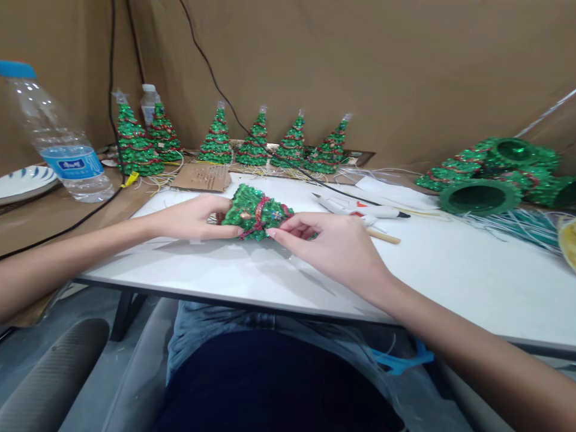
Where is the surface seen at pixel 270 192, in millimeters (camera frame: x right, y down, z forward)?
(-41, -73, 442)

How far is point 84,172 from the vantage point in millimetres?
203

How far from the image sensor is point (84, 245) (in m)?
0.137

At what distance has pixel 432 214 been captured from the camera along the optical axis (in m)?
0.490

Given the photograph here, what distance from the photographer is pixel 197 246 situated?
238 mm

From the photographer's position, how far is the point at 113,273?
168 mm

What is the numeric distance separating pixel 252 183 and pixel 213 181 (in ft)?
0.335

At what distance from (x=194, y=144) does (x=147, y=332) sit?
2.292 ft

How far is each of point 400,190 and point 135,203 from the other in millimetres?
596

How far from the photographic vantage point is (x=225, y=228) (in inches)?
7.67

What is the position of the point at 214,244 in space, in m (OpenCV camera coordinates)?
(-0.102, 0.054, 0.251)

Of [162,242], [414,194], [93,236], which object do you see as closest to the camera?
[93,236]

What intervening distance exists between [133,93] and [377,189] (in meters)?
0.710

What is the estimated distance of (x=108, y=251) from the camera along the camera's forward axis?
0.150m

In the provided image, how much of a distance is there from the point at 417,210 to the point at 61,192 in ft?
2.350

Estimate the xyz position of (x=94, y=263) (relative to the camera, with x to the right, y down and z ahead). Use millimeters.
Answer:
(-191, 64, 146)

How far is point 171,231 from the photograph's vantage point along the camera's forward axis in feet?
0.585

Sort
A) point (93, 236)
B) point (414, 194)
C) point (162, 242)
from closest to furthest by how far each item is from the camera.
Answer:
point (93, 236)
point (162, 242)
point (414, 194)

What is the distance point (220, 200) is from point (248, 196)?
0.113ft

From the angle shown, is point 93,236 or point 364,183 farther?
point 364,183

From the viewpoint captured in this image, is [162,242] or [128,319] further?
[128,319]

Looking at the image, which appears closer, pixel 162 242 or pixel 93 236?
pixel 93 236

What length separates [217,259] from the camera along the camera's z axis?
228 mm
